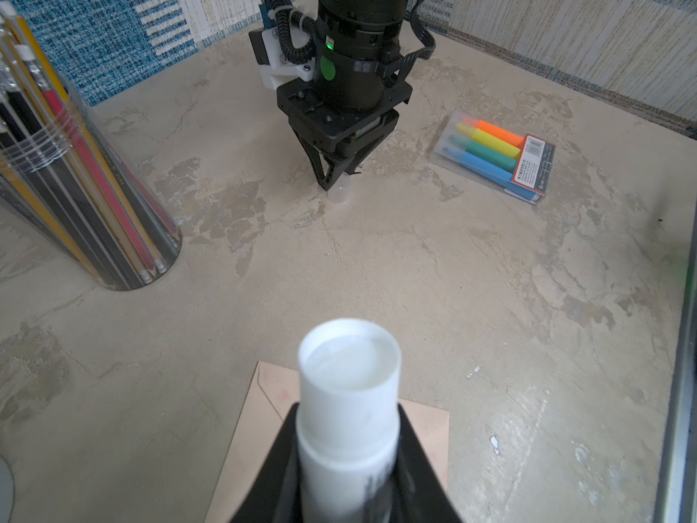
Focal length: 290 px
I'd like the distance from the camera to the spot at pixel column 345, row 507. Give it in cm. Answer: Approx. 6.9 centimetres
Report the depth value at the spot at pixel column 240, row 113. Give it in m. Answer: Approx. 0.400 metres
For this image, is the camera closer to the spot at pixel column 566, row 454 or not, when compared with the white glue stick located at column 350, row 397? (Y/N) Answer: N
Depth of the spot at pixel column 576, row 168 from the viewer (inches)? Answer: Approx. 14.9 inches
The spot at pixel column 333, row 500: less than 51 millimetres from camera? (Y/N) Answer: N
